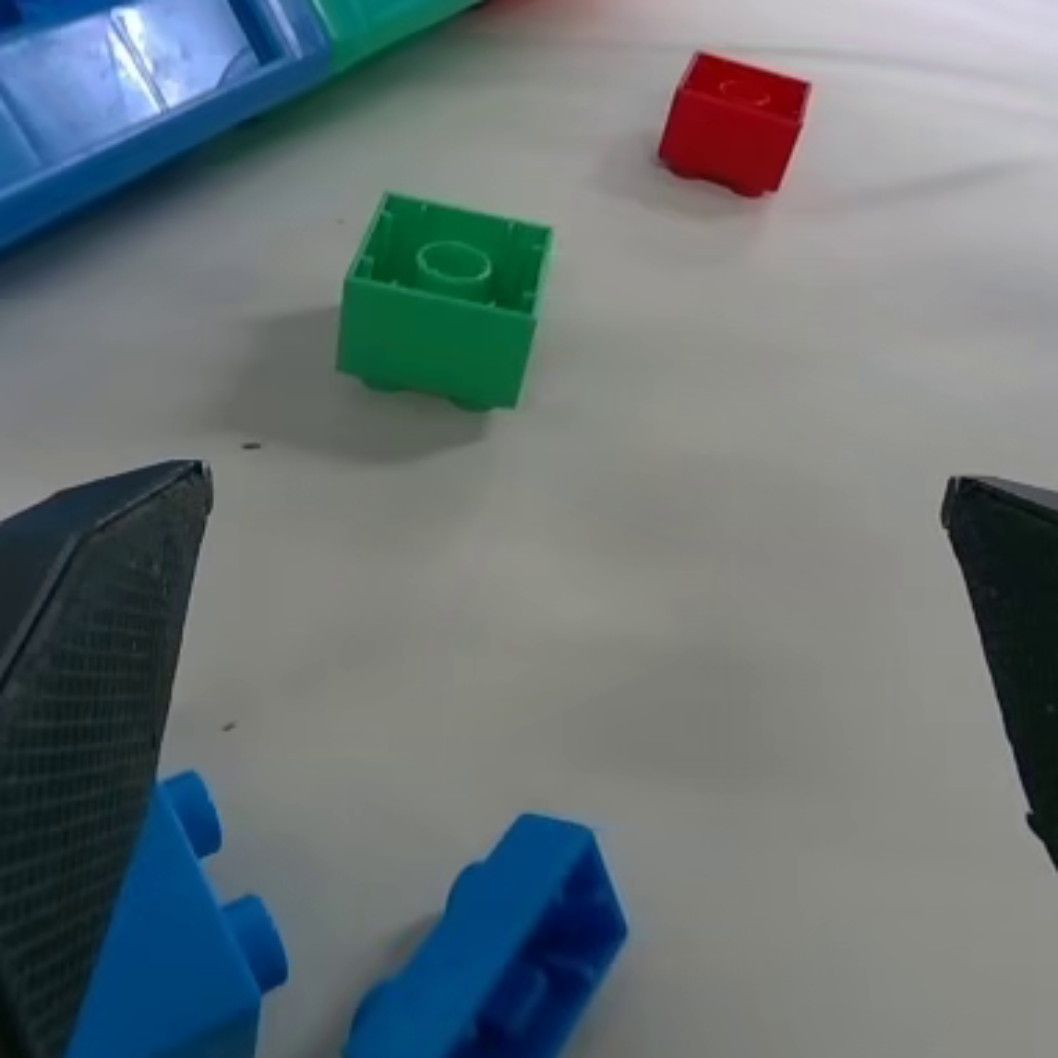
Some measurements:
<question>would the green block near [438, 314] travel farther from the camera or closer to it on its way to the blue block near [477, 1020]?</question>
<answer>closer</answer>
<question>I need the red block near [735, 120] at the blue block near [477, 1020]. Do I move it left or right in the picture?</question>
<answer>left</answer>
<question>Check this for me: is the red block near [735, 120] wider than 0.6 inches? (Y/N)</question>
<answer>Y.</answer>
